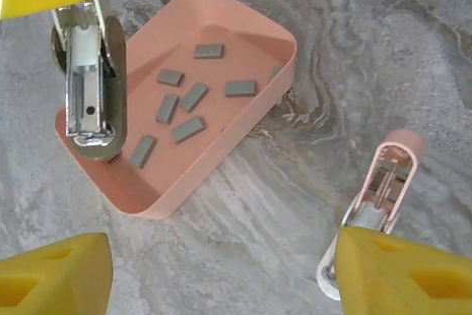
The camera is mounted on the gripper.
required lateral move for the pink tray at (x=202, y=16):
left
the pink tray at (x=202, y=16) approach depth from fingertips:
308 millimetres
